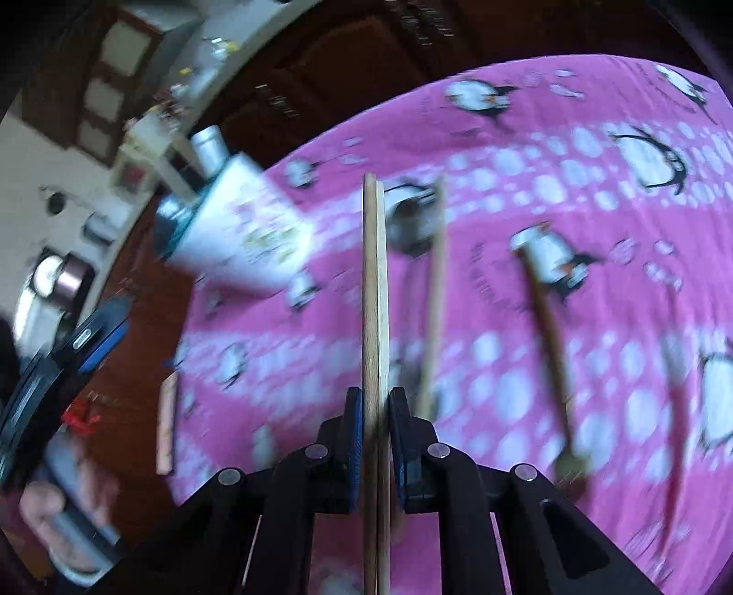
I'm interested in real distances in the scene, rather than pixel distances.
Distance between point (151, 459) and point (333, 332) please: 124.1 cm
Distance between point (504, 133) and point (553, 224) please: 8.1 cm
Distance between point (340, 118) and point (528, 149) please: 64.2 cm
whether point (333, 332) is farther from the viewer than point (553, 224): Yes
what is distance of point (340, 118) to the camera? 58.9 cm
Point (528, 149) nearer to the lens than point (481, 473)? No
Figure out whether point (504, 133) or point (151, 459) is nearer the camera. Point (504, 133)
